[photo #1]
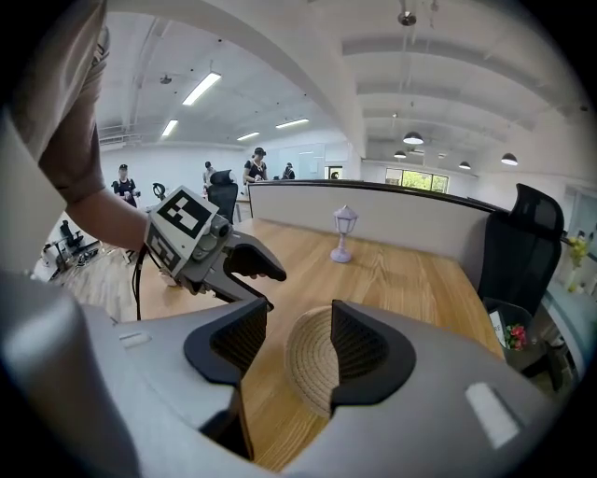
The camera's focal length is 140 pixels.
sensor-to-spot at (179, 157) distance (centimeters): 416.7
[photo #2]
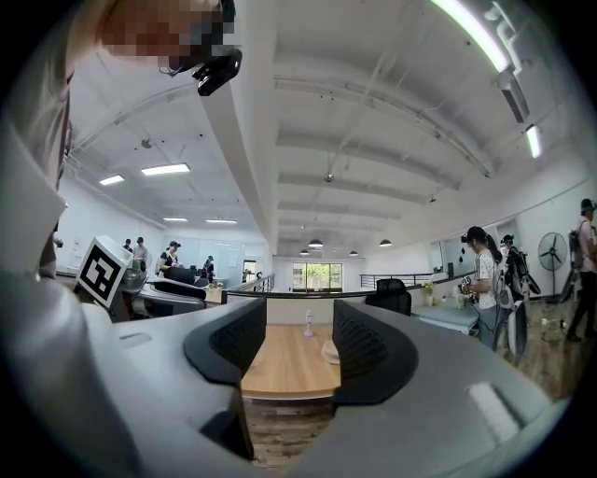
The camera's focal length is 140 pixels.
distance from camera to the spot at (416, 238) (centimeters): 475.3
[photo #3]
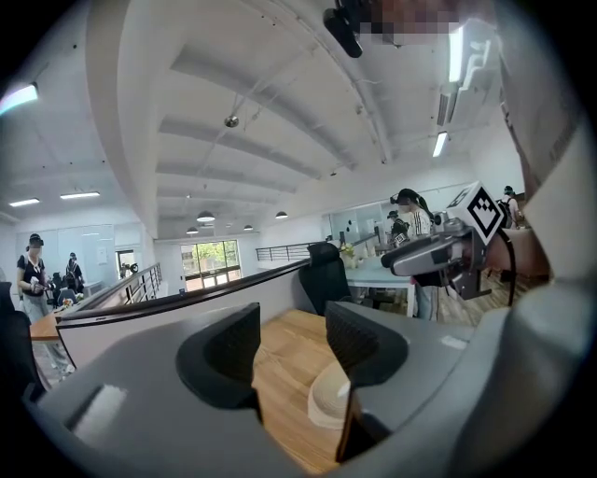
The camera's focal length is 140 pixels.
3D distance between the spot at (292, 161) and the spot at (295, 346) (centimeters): 478.2
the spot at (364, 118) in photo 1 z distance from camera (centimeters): 385.8
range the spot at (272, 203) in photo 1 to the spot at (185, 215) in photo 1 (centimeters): 78.5
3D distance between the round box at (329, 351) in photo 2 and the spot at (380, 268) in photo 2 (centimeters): 721.7
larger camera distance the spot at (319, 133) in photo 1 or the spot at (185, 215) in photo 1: spot at (319, 133) in photo 1
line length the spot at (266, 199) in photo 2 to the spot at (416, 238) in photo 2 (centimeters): 595.6
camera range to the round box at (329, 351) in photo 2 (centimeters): 63.4
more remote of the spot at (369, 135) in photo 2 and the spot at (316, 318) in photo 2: spot at (369, 135) in photo 2
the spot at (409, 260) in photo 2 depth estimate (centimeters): 500.1
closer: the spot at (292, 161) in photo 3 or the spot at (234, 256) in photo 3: spot at (292, 161) in photo 3
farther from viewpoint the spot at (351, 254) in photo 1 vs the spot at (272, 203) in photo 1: spot at (272, 203) in photo 1
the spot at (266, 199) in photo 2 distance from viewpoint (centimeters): 250.5
